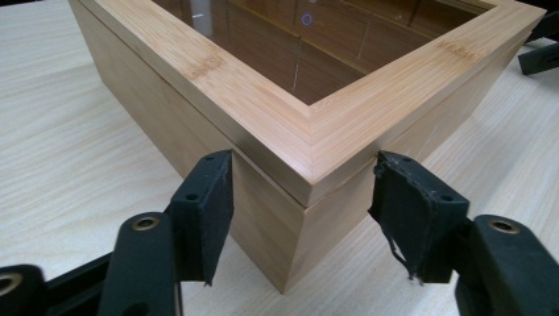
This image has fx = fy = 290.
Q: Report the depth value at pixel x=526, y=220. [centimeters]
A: 17.8 centimeters
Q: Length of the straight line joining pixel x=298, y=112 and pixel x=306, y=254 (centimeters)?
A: 5.4 centimeters
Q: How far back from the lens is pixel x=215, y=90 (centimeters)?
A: 9.2 centimeters
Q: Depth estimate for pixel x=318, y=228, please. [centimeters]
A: 9.8 centimeters
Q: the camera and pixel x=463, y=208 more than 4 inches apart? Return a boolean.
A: false
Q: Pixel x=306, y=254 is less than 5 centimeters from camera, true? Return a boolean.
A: false
